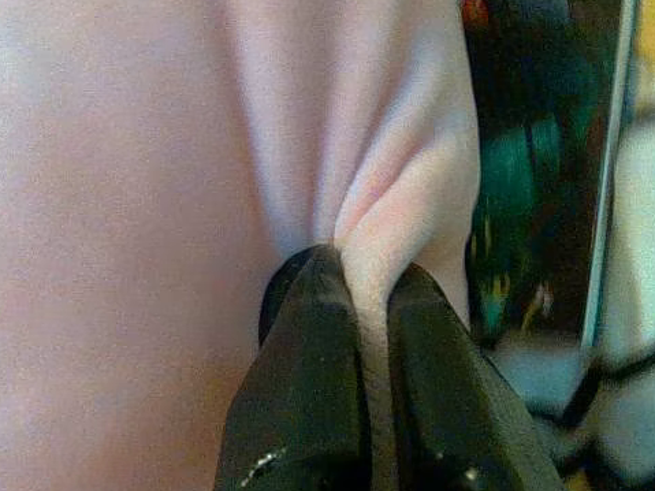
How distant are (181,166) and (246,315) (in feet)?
0.089

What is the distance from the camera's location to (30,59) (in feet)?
0.282

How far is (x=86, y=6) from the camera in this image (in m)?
0.089

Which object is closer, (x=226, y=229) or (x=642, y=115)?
(x=226, y=229)

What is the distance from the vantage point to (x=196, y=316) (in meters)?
0.090

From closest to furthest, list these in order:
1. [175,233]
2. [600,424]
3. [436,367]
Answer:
[436,367] → [175,233] → [600,424]

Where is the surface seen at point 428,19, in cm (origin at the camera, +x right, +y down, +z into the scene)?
(1.9, -4.4, 10.8)

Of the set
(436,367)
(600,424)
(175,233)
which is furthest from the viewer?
(600,424)

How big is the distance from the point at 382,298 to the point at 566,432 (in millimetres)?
79

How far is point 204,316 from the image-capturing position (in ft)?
0.297

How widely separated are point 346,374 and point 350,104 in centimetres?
5.2

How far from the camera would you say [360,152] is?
9.9 centimetres

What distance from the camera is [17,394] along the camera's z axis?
0.077m

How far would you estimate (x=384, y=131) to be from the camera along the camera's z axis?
9.9 cm

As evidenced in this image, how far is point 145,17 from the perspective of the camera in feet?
0.294

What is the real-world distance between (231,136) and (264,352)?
4.0cm

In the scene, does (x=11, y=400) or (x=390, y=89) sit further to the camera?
(x=390, y=89)

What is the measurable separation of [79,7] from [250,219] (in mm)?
44

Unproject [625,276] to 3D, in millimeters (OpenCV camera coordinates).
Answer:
(66, 7, 126)

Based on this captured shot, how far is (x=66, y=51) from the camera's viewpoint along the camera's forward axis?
3.40 inches

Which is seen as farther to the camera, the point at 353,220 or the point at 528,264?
the point at 528,264

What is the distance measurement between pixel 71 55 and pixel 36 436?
5.7 cm

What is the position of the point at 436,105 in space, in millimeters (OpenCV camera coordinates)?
(20, -26, 105)
